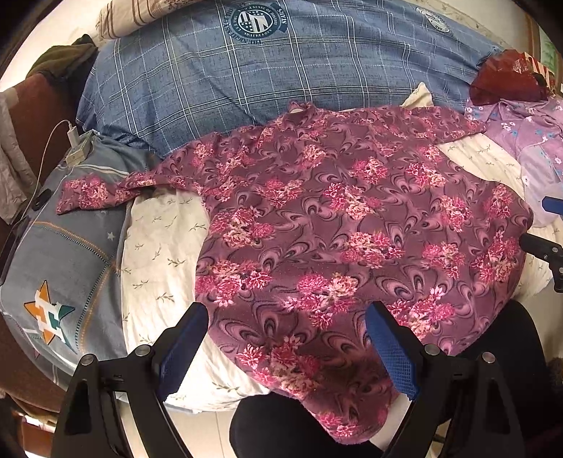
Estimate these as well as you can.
**Please report the distance between the lens and the spot at (323, 228).**
19.6 centimetres

**Which is nearer to us in this shot, the spot at (104, 276) or the spot at (110, 189)?**
the spot at (104, 276)

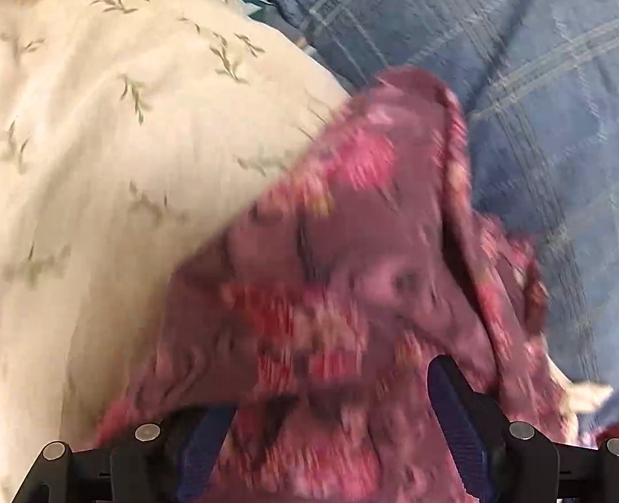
**Please report the distance between the lens and the spot at (53, 251).**
10.8 centimetres

**Which is nearer to us in this shot, the spot at (43, 319) or the spot at (146, 174)?**
the spot at (43, 319)

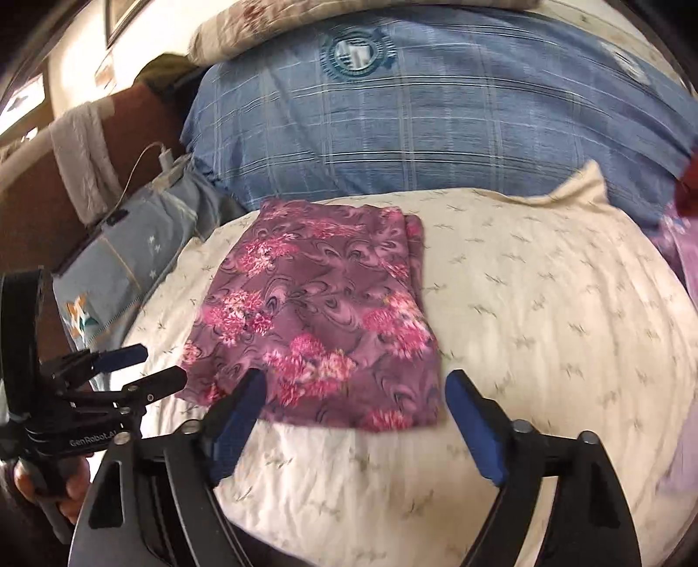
**Please report the distance between the lens and the spot at (275, 137).**
47.7 centimetres

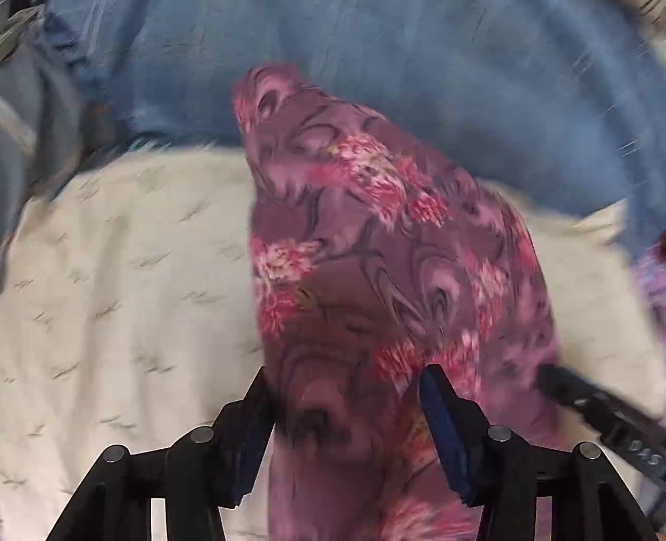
**Please report the distance between the lens and the spot at (320, 253).**
10.2 centimetres

